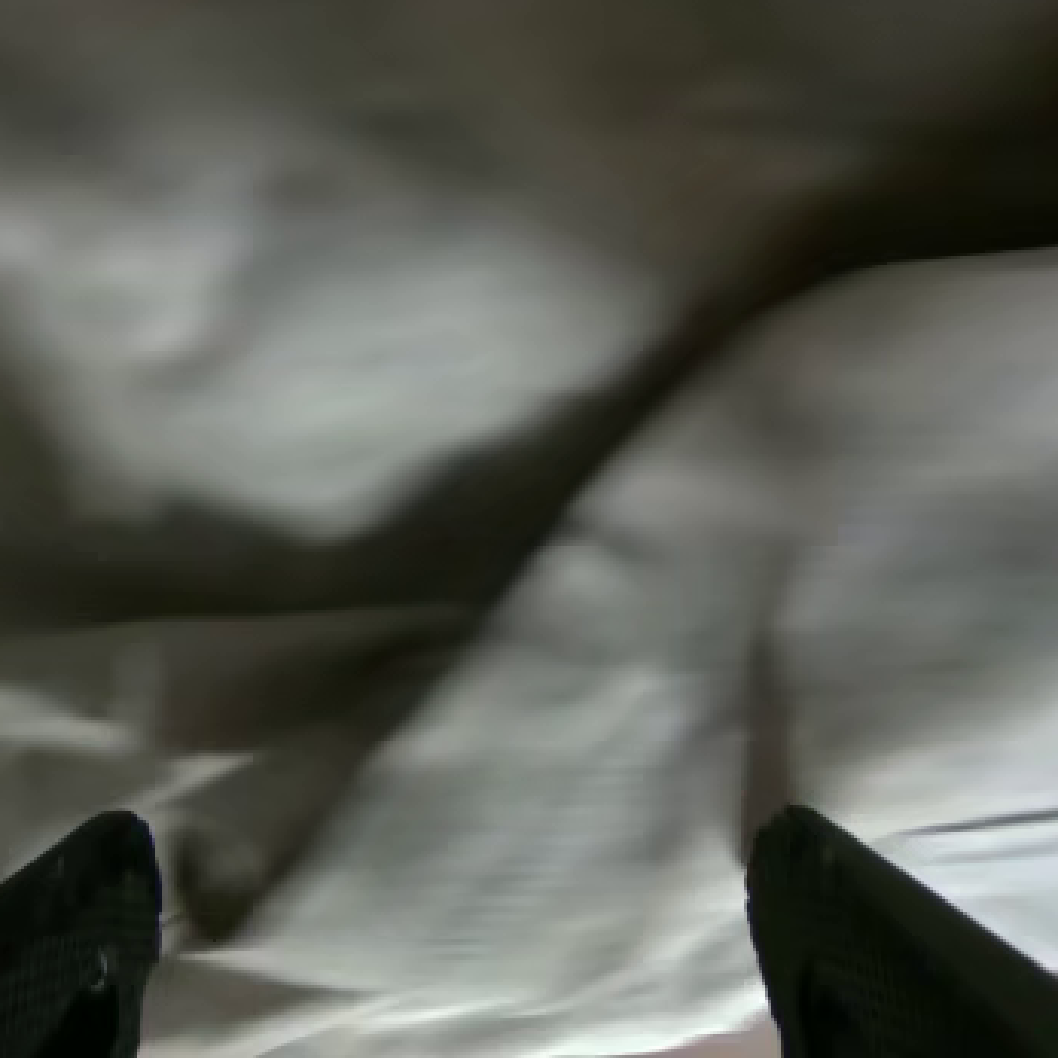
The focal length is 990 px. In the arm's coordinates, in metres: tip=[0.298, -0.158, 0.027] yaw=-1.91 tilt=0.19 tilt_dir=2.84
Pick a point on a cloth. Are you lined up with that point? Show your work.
Cloth: pixel (425, 419)
Where the gripper would land: (447, 638)
Gap right in the image: about -0.003 m
Gap up in the image: about 0.029 m
Image right, in the arm's axes = (cos(yaw), sin(yaw)) = (cos(-1.91), sin(-1.91)) = (-0.333, -0.943)
Image up, in the arm's axes = (-sin(yaw), cos(yaw)) = (0.943, -0.333)
Move = gap right * image right + gap up * image up = -0.003 * (-0.333, -0.943) + 0.029 * (0.943, -0.333) = (0.028, -0.007) m
New position = tip + move = (0.298, -0.158) + (0.028, -0.007) = (0.326, -0.165) m
Distance to move = sqrt(0.028^2 + (-0.007)^2) = 0.029 m
Lined up (within 0.02 m)? 0.029 >= 0.02, so no
